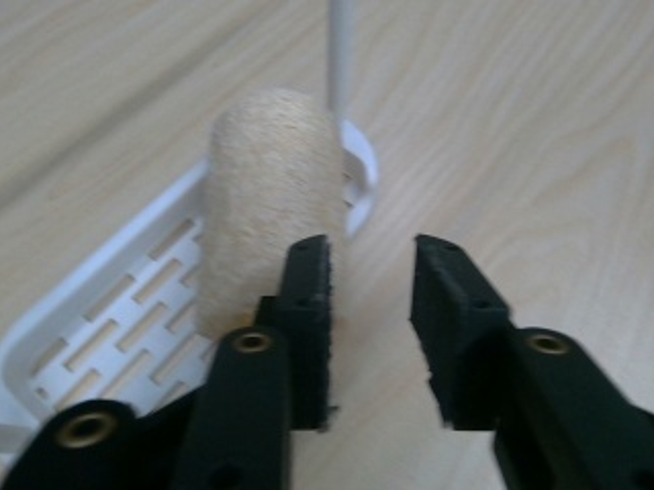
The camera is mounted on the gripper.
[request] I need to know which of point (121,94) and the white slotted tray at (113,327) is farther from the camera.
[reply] point (121,94)
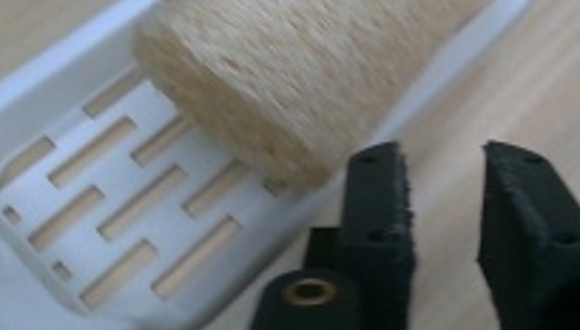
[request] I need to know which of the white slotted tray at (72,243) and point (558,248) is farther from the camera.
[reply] white slotted tray at (72,243)
